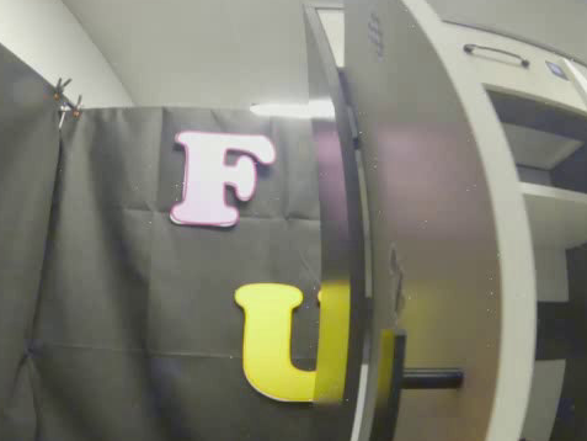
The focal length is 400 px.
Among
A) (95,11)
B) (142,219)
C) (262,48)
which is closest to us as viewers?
(142,219)

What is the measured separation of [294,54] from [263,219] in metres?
1.983

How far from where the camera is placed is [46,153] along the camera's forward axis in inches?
36.94

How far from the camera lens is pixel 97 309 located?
2.797 feet

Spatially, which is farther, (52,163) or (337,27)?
(52,163)

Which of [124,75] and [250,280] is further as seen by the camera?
[124,75]

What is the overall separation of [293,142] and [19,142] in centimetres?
81.7

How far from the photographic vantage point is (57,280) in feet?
2.779

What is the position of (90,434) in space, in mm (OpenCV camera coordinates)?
(-456, 581, 713)

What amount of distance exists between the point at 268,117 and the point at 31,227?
2.770 feet

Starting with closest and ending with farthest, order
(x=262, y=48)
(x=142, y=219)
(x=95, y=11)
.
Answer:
(x=142, y=219)
(x=95, y=11)
(x=262, y=48)

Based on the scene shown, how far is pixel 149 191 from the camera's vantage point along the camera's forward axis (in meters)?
1.041

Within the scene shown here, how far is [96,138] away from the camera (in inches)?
41.87

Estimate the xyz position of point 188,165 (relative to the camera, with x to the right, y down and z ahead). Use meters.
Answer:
(-0.296, -0.187, 1.121)

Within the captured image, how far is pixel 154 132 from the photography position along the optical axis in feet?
3.715

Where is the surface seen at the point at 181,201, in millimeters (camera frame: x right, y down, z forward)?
(-307, -63, 1064)

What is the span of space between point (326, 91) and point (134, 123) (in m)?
0.825

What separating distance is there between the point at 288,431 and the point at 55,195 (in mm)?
963

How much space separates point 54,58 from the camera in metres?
1.627

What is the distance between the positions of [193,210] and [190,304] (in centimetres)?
30.3

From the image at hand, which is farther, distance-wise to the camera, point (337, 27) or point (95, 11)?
point (95, 11)

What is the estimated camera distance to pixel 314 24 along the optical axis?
1.754 ft

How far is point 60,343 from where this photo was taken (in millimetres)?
784
